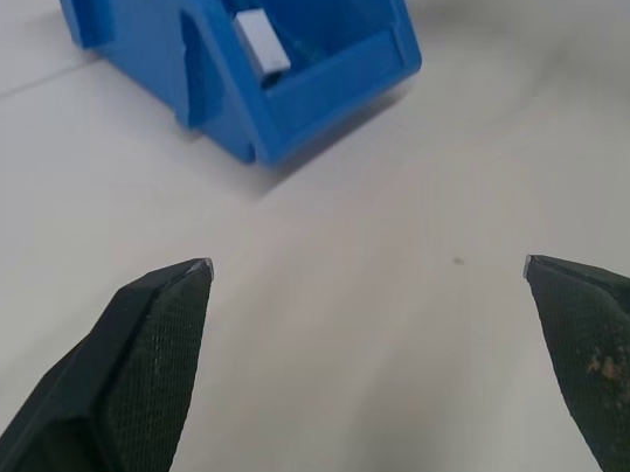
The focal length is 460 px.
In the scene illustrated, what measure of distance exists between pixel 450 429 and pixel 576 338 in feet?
0.283

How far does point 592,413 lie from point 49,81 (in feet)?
0.943

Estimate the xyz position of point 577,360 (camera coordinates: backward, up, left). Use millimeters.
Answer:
(-81, -22, -47)

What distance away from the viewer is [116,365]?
63 millimetres

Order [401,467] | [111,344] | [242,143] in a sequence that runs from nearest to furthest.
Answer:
[111,344]
[401,467]
[242,143]

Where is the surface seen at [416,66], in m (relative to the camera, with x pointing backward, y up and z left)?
(-0.250, 0.094, -0.056)

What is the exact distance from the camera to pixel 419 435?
15.4 centimetres

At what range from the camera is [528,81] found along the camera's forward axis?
316mm

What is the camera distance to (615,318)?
7.0cm

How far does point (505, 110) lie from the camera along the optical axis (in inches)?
11.45

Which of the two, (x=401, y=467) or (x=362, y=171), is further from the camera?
(x=362, y=171)

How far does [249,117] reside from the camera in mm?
185

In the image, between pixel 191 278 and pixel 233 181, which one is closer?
pixel 191 278

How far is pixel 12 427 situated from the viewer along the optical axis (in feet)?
0.194

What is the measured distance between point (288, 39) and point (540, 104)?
0.172 meters

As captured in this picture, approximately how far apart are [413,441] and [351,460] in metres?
0.022

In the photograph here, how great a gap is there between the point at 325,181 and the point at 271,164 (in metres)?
0.049

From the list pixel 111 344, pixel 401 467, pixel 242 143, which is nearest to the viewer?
pixel 111 344

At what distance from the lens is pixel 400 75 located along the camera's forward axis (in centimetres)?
24.3

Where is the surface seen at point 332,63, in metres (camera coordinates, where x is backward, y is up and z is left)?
(-0.211, 0.080, -0.008)

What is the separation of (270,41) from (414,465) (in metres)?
0.213

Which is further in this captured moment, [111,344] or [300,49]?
[300,49]

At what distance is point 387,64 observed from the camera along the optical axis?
0.775ft
